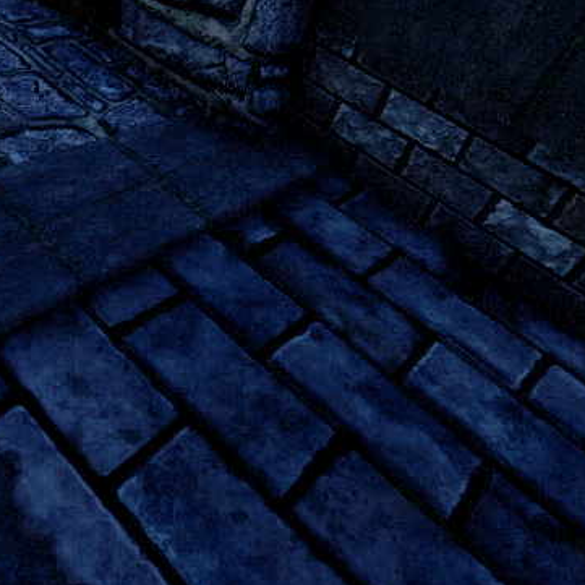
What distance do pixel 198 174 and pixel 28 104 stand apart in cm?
76

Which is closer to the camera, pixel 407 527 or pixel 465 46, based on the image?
pixel 407 527

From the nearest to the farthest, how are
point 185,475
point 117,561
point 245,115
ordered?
point 117,561 < point 185,475 < point 245,115

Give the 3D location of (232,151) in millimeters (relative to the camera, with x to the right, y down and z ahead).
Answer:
(-265, -601, 2171)

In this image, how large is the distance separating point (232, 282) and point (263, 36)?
1.04 m

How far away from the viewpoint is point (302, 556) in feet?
3.89

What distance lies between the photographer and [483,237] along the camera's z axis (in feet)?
7.02

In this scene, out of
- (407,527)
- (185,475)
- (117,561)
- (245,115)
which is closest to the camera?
(117,561)

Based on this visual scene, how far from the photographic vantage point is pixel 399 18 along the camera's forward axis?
1943 millimetres

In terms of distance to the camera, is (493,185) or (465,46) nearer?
(465,46)

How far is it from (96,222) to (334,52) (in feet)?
4.04

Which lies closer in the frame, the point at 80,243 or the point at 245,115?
the point at 80,243

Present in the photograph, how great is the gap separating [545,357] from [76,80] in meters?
2.21

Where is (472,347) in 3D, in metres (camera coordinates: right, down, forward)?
(0.59, 0.18, 1.82)

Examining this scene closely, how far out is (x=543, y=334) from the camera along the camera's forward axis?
2016 millimetres

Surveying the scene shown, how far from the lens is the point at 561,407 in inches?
69.5

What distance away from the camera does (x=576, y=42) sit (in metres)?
1.68

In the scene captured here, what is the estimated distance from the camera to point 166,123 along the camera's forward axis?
7.11ft

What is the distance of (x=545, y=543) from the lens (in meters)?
1.43

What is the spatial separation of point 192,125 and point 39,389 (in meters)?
1.39

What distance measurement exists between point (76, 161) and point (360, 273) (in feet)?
3.69

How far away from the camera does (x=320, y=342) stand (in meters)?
1.63

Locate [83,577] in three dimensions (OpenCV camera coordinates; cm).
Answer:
(-43, 58, 102)
